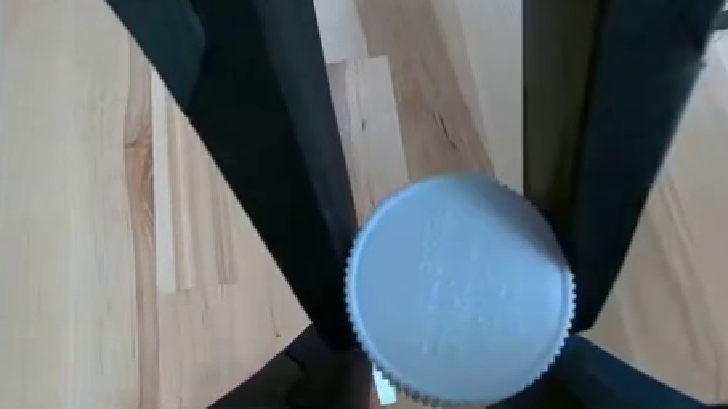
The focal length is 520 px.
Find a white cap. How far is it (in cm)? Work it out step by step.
Position in the image: (457, 271)
Edges: (409, 186), (507, 397)
Span in the image = sqrt((507 - 409)**2 + (397 - 186)**2) = 233 px
True span ~ 2.7 cm
Distance = focal length * true span / span in the image = 520 * 2.7 / 233 = 6.0 cm
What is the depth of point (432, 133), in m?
0.273
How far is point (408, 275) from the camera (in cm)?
6.0
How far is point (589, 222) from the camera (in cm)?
6.4
